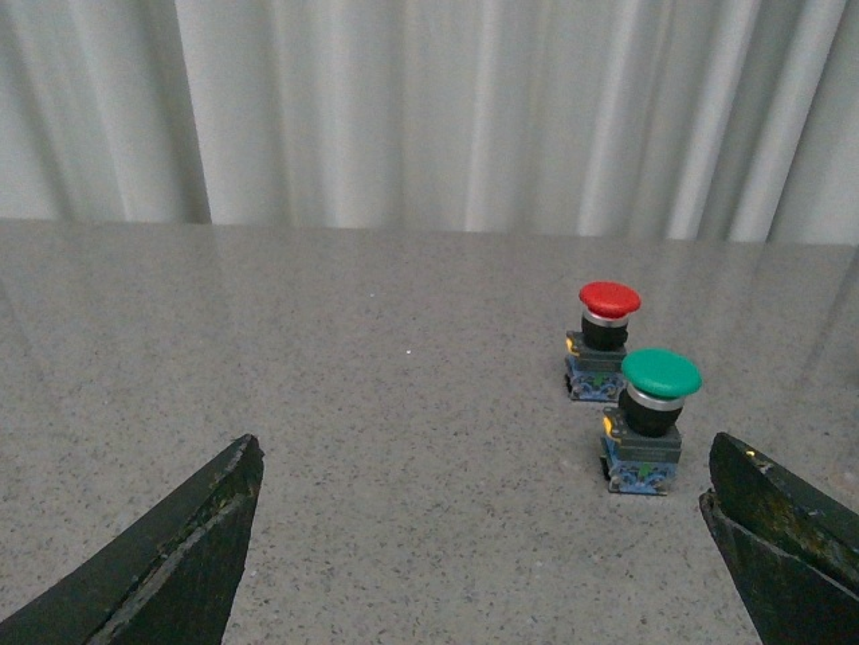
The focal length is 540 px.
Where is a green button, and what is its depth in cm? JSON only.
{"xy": [661, 372], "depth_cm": 26.3}
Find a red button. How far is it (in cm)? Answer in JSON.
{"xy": [607, 298], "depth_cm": 33.5}
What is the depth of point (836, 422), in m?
0.353
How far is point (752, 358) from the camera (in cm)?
42.4
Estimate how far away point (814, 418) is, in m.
0.357
